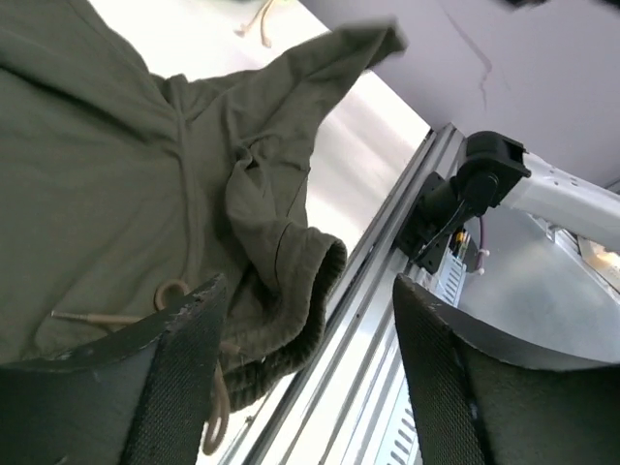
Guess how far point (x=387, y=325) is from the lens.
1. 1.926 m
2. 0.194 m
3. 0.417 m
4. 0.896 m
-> 3
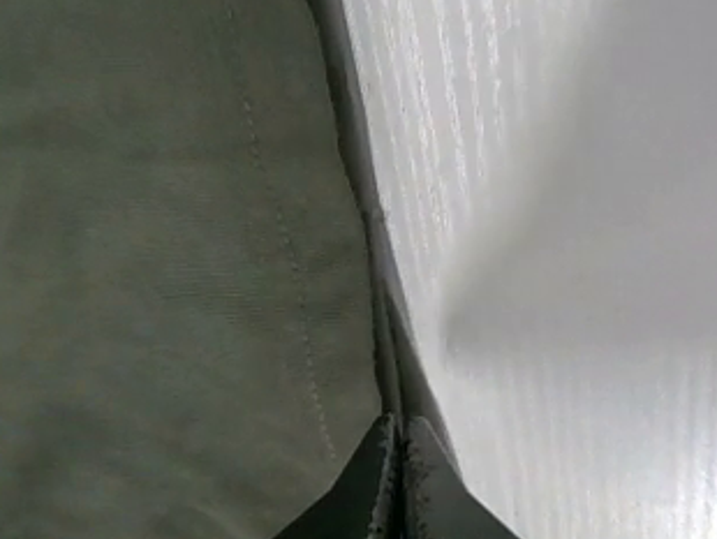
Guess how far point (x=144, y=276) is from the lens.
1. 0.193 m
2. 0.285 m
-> 1
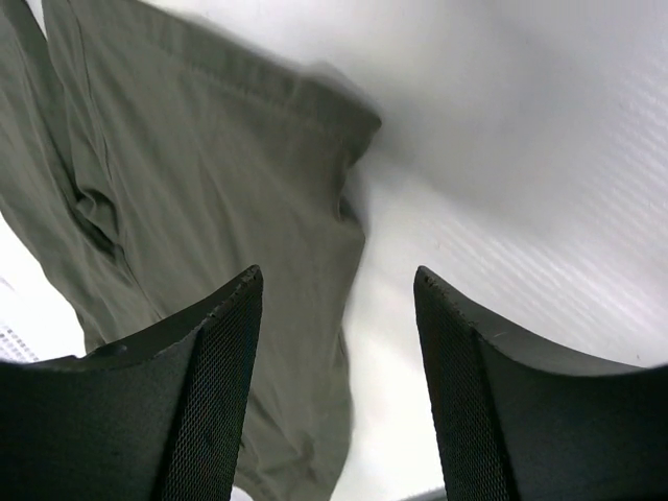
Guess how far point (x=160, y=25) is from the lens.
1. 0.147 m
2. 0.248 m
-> 2
